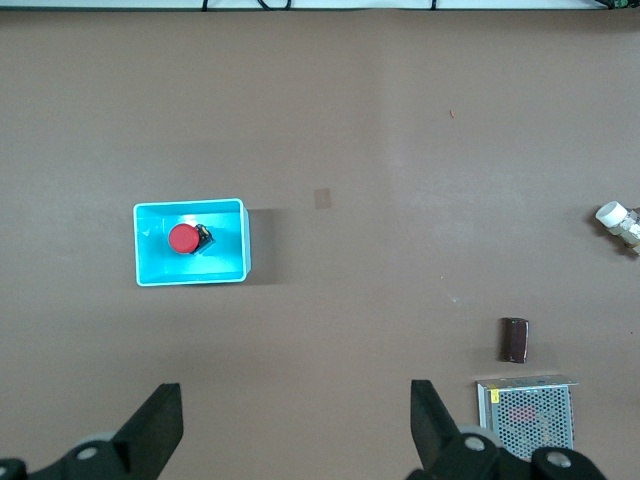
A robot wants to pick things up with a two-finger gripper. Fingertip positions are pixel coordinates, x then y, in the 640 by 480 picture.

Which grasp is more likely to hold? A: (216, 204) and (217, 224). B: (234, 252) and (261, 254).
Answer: B

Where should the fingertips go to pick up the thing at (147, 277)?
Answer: [[195, 196], [196, 216]]

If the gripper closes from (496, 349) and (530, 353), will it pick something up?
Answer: Yes

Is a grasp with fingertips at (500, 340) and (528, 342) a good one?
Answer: Yes

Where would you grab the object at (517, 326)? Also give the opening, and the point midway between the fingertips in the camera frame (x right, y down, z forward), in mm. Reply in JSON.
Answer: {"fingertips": [[498, 330], [530, 345]], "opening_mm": 54, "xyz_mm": [282, 138, 567]}

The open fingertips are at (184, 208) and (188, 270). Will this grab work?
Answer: Yes

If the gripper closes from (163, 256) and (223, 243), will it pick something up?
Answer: Yes

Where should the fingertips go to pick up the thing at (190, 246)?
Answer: [[189, 260], [193, 217]]

